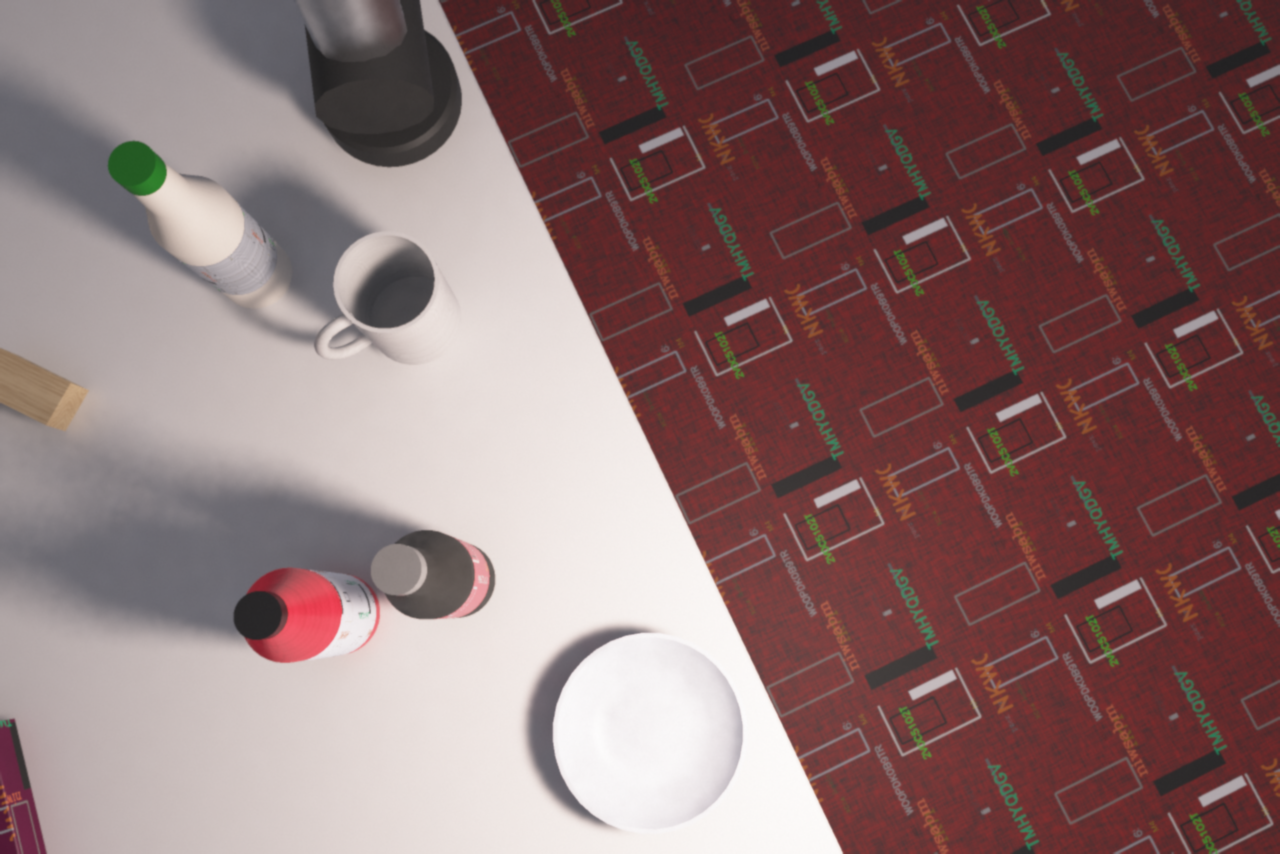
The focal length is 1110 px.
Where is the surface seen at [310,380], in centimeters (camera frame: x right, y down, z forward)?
(-27.0, -3.8, 90.7)

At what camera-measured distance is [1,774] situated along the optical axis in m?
0.82

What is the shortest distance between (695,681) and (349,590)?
0.891ft

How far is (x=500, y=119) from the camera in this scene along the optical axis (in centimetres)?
159.3

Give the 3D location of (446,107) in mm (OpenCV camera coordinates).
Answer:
(-159, -262, 909)

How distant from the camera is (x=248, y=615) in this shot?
0.68m

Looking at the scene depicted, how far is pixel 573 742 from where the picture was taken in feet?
2.77

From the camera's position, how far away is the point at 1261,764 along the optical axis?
1452 mm

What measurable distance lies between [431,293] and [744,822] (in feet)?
1.61

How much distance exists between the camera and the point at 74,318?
91.5cm

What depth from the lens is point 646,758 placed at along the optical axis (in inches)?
33.70

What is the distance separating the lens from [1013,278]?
1558 millimetres

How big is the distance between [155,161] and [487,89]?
965 millimetres

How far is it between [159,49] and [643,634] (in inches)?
25.47

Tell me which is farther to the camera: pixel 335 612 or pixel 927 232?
pixel 927 232

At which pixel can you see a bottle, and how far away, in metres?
[307,615], 0.720 metres

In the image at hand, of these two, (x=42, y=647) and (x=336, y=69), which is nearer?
(x=336, y=69)
